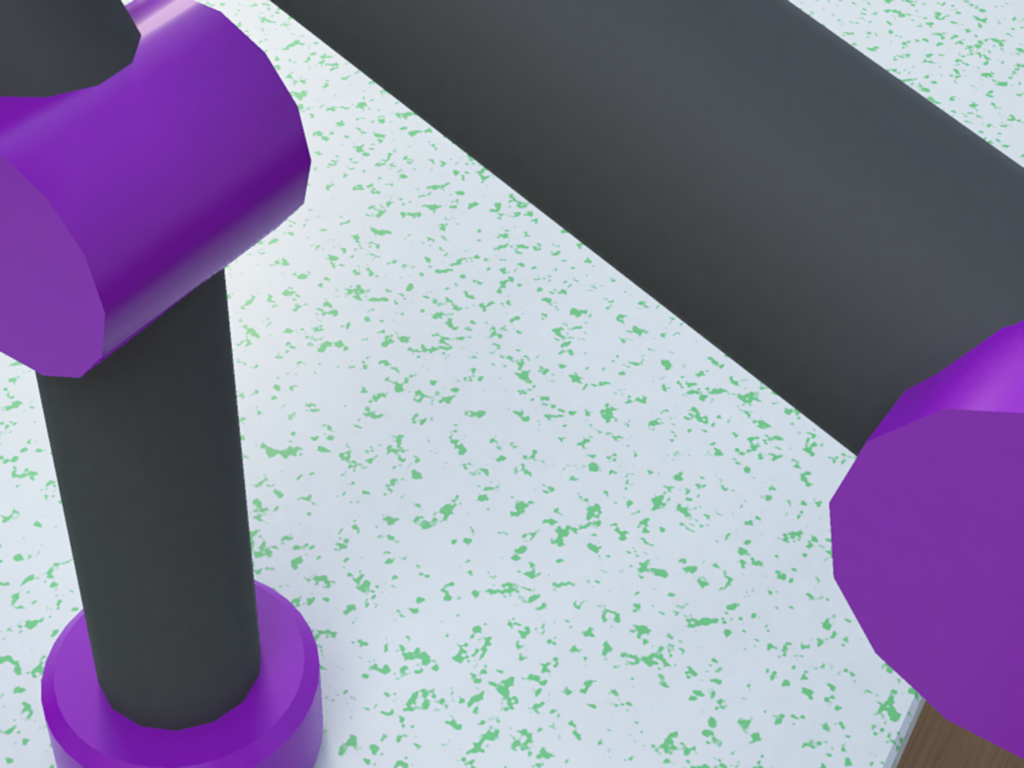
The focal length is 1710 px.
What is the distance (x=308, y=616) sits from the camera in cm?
52.1

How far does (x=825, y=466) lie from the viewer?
577 millimetres

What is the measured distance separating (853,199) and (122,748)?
0.295 m

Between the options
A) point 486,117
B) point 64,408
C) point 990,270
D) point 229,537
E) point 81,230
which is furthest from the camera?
point 229,537

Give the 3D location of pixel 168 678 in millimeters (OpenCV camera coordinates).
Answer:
(-87, 75, 432)

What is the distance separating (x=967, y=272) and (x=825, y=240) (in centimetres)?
1.8

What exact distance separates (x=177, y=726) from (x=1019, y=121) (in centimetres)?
46.8

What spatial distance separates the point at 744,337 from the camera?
0.741ft

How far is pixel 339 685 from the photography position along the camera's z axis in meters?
0.503

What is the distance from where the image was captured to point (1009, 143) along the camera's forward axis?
723mm

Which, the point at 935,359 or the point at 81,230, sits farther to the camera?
the point at 81,230

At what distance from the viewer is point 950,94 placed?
74.9 cm

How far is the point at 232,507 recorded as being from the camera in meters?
0.409

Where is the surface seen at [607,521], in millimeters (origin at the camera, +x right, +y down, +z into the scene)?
(31, 45, 555)

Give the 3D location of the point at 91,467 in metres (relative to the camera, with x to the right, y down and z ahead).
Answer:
(-0.094, 0.019, 0.382)

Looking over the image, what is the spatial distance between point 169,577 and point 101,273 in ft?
0.360

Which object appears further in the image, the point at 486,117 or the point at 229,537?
the point at 229,537

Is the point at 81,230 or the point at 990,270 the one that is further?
the point at 81,230

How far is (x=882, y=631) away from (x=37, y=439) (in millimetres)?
405

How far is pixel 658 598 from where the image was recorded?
53.2 cm

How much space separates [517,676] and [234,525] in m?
0.128

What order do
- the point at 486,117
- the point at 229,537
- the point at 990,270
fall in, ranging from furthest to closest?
the point at 229,537, the point at 486,117, the point at 990,270

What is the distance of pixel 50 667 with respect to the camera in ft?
1.516
